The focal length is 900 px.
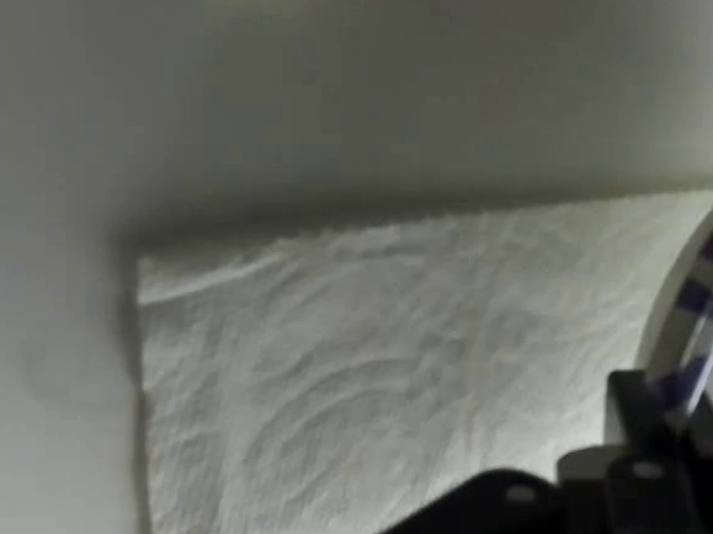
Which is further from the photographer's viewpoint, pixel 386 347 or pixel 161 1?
pixel 386 347

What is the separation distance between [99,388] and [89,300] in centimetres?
1.5

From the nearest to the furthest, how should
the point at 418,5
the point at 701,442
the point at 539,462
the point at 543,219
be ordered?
the point at 701,442 → the point at 418,5 → the point at 543,219 → the point at 539,462

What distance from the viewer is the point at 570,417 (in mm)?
204

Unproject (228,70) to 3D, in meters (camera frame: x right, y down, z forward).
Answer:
(-0.018, -0.029, 0.141)

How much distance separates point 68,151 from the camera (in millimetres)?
135

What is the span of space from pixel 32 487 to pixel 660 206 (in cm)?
13.5

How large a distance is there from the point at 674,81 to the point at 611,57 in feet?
0.066

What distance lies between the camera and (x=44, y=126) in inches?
5.21

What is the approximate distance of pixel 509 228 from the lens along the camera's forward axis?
17.5 centimetres

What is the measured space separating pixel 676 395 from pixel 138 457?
0.090 metres

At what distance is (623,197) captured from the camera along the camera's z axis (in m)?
0.188

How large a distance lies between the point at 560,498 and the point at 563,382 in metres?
0.083

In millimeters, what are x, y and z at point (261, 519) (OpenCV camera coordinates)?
(-18, 48, 171)

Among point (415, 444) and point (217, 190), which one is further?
point (415, 444)

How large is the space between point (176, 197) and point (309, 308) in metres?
0.031

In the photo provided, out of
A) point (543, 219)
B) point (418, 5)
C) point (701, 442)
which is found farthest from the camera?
point (543, 219)

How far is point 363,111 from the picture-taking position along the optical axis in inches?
6.06

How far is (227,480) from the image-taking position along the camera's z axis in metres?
0.164

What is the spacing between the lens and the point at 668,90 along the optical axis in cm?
18.5

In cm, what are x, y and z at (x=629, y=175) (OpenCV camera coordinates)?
(5.8, -2.0, 18.9)

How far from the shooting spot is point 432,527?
4.30 inches

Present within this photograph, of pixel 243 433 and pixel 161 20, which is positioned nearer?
pixel 161 20
